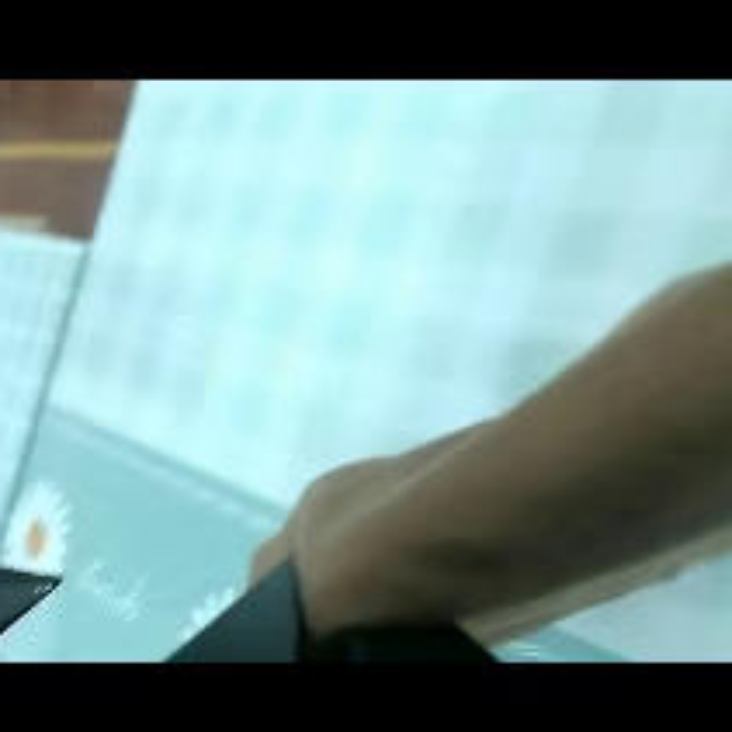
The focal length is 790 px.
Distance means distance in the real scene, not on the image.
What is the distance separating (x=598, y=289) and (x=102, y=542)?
502 millimetres

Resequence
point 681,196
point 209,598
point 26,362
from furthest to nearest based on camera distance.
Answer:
point 26,362, point 209,598, point 681,196

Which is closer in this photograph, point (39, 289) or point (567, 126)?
point (567, 126)

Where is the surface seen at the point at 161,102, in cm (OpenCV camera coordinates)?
(-20.3, -26.0, 79.4)

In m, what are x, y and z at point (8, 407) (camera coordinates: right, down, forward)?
(-0.402, 0.046, 0.873)

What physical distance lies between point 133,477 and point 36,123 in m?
0.496

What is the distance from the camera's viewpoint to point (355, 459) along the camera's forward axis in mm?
569

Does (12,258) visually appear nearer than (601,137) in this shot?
No

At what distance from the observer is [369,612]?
0.156 meters

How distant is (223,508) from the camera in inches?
25.25

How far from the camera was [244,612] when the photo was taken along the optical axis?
0.147 meters

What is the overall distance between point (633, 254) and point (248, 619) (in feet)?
1.274

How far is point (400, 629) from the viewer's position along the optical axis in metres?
0.145

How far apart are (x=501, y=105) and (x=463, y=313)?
140 millimetres

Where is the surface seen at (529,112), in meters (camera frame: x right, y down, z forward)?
(0.105, -0.163, 0.533)

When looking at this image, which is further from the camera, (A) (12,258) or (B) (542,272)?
(A) (12,258)

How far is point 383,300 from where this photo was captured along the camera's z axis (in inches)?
22.82

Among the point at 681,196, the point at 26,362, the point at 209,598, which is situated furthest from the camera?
the point at 26,362

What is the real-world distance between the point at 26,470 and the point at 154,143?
1.202 feet

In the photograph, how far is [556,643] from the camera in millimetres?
463

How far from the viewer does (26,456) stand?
2.732 ft

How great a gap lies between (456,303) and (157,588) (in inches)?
14.15

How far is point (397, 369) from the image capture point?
22.10 inches
